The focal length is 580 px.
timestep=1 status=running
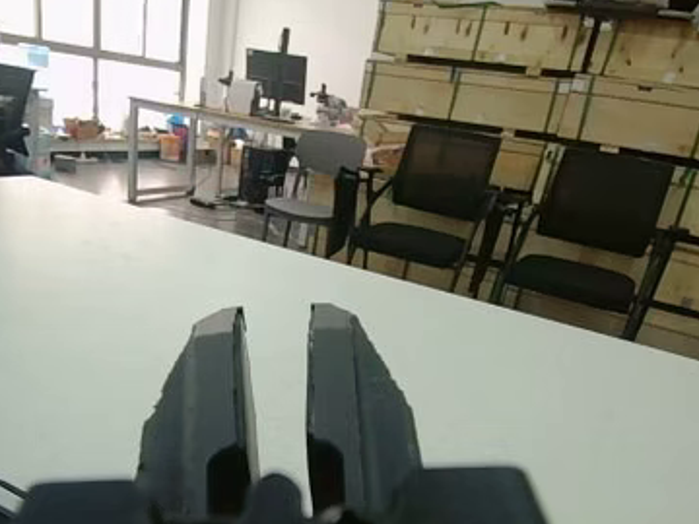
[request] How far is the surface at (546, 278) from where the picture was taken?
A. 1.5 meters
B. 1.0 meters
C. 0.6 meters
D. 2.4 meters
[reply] D.
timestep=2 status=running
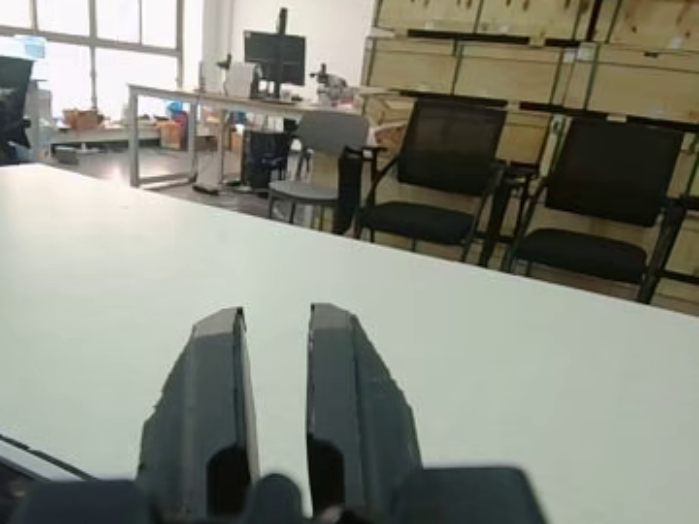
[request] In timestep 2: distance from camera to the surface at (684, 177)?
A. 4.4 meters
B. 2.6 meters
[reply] B.
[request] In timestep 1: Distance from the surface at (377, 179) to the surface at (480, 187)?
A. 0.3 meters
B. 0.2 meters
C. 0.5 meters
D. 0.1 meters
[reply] C.
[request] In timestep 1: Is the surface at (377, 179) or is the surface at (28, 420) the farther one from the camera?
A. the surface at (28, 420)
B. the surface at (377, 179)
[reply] B.
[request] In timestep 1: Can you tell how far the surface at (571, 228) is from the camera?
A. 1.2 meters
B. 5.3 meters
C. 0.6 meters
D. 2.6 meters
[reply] D.
